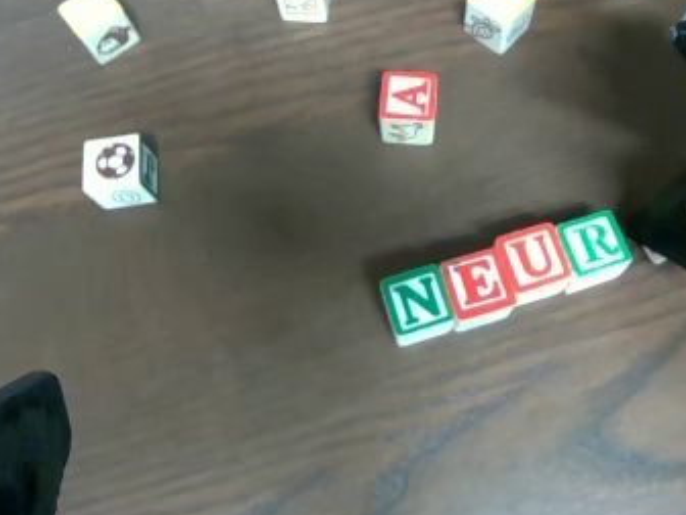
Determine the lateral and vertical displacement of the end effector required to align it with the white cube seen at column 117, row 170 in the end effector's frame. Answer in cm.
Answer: The gripper should go 13.7 cm left and 7.7 cm down.
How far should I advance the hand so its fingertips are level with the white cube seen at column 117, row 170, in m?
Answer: 0.241 m from the fingertips.
